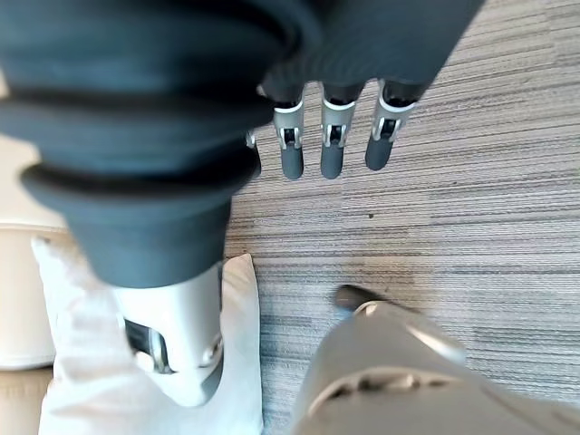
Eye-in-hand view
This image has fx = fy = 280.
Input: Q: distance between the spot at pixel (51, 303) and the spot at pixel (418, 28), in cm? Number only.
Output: 52.0
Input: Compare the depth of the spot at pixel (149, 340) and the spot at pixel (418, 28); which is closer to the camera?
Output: spot at pixel (418, 28)
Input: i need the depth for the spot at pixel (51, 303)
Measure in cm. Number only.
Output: 41.4
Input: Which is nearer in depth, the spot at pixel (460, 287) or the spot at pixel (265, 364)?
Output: spot at pixel (460, 287)
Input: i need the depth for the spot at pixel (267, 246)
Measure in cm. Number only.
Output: 71.9
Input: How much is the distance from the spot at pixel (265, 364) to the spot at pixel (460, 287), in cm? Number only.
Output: 44.4
